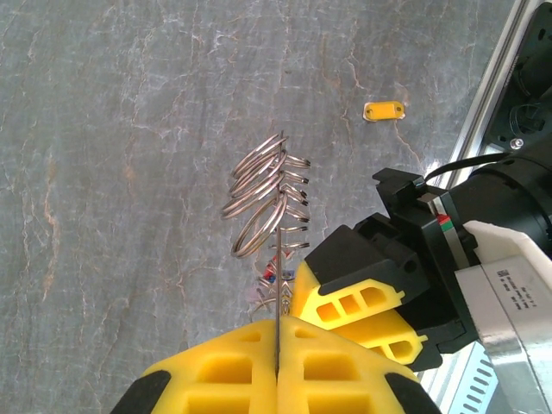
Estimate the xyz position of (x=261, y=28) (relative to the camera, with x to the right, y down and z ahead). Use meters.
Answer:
(-0.013, -0.235, 0.441)

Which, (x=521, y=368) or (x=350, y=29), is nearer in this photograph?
(x=521, y=368)

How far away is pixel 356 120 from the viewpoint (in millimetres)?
428

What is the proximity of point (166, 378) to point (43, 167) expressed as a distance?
464 mm

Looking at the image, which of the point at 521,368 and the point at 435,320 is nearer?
the point at 521,368

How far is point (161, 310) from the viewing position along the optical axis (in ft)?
1.35

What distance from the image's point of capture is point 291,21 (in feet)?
1.45

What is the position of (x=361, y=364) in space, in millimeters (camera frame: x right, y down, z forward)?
(18, 31, 66)

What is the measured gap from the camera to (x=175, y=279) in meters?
0.41

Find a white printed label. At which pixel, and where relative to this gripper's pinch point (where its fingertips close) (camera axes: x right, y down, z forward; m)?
(508, 284), offset (0.077, -0.009, 0.018)

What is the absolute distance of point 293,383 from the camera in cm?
6.0

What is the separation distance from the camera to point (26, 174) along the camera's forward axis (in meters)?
0.43

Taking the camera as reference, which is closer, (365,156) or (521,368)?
(521,368)

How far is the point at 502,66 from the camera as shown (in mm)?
432

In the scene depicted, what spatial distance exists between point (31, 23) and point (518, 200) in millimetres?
575

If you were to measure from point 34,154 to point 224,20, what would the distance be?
301 millimetres

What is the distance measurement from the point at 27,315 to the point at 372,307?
437 millimetres

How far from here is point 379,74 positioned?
43.3 cm
